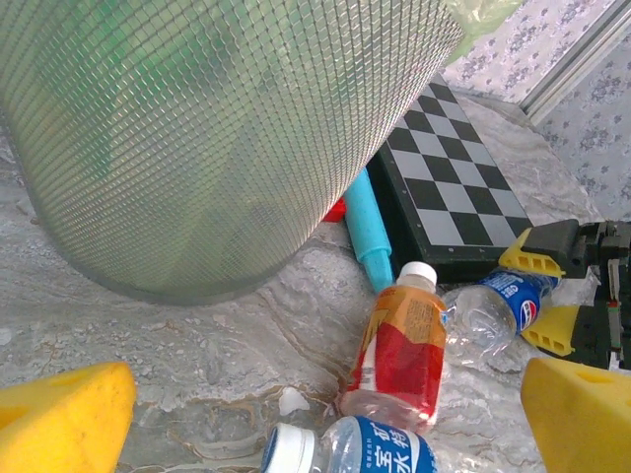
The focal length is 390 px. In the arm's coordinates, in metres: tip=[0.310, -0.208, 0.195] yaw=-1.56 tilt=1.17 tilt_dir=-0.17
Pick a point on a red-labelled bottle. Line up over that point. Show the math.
Red-labelled bottle: at (399, 345)
Where the gripper would land: below the image
Error right in the image ~ 0.103 m
Error up in the image ~ 0.075 m
Image right, in the arm's axes = (cos(yaw), sin(yaw)) = (cos(-1.56), sin(-1.56)) = (0.011, -1.000)
Image up, in the arm's axes = (-sin(yaw), cos(yaw)) = (1.000, 0.011)
Move = error right * image right + error up * image up = 0.103 * (0.011, -1.000) + 0.075 * (1.000, 0.011) = (0.076, -0.102) m
New position = tip + move = (0.310, -0.208) + (0.076, -0.102) = (0.386, -0.310) m
Distance to move = sqrt(0.076**2 + (-0.102)**2) = 0.127 m
Lined up already (within 0.02 m)? 0.127 >= 0.02, so no
